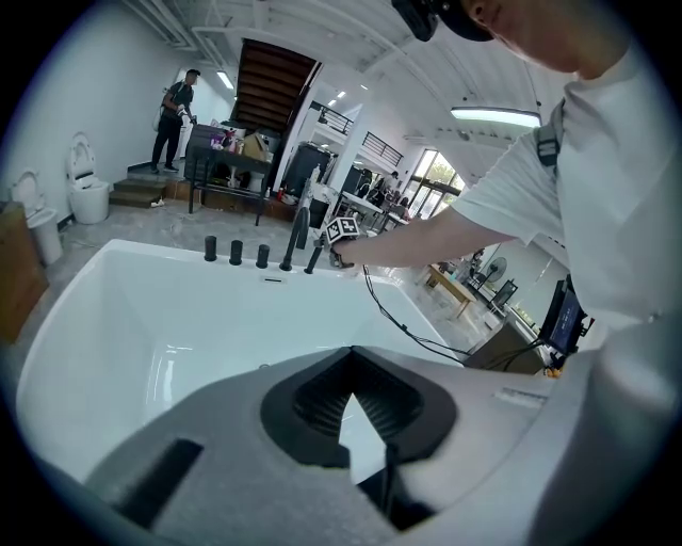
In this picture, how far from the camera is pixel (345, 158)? The camera is 2.31 m from pixel (345, 158).
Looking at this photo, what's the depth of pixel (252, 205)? Close to 2.31 m.
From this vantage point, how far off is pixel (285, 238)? Pixel (285, 238) sits about 2.15 m away.
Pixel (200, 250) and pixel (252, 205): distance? Somewhere around 1.39 m.
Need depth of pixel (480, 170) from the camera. Maybe 2.83 m.
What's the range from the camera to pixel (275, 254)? Close to 1.75 m.
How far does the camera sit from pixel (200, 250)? 1.24 m from the camera.
